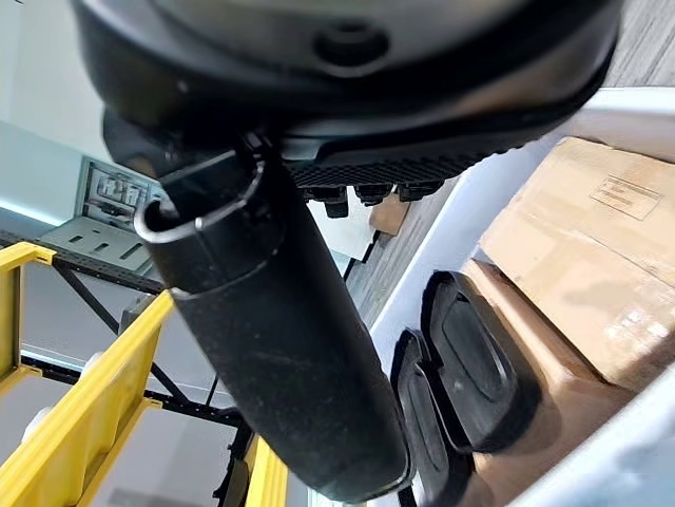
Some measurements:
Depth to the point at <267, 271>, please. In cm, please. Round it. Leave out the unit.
6
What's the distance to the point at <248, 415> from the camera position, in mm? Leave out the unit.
68
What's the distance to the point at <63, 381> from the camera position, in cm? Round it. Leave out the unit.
88
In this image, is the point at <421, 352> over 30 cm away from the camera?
yes
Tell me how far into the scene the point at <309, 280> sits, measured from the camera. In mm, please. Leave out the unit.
66
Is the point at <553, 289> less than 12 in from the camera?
no
